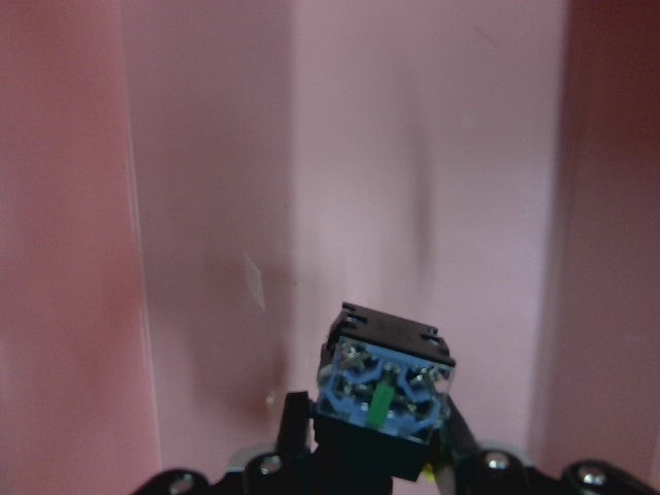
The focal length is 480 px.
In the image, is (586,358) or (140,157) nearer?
(140,157)

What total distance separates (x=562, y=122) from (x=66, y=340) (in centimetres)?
18.2

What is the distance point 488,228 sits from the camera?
184mm

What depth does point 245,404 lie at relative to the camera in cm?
19.5

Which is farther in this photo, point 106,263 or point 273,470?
point 106,263

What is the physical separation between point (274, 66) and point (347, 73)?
2.6cm

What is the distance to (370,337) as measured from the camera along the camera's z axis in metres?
0.132

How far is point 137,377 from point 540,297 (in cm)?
16.0

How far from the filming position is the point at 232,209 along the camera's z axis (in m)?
0.178

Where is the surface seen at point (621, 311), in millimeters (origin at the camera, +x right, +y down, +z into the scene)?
(117, 25, 193)

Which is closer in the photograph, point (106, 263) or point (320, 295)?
point (106, 263)

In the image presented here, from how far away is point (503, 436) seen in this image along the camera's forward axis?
20.4cm

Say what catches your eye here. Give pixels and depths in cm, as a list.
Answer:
- bin walls [608,205]: 18.3 cm

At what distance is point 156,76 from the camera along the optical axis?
6.59 inches

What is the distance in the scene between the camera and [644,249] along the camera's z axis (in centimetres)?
18.7

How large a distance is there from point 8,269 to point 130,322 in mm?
67

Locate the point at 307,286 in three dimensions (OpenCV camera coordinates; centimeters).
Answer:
(-0.9, 1.4, 18.6)

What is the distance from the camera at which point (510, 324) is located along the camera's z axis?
19.2 cm
